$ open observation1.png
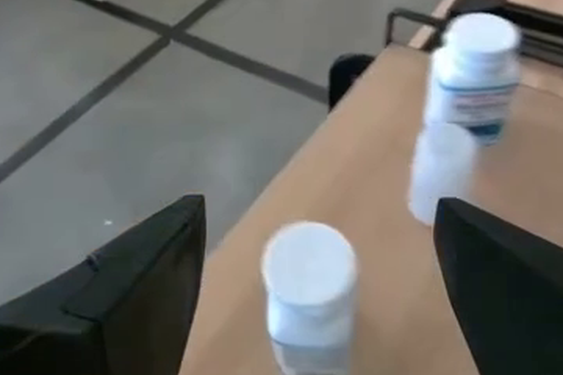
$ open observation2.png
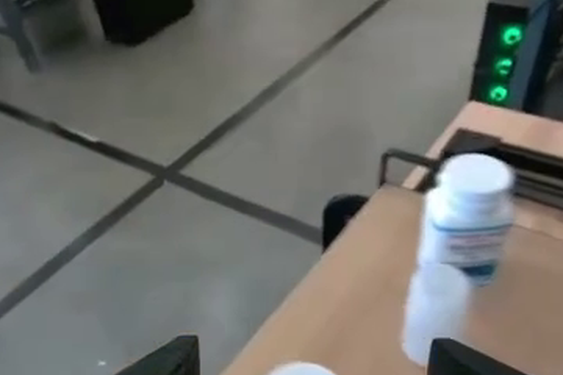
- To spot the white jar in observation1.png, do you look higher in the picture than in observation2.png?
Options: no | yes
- yes
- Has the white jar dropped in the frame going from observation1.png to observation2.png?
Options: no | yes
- yes
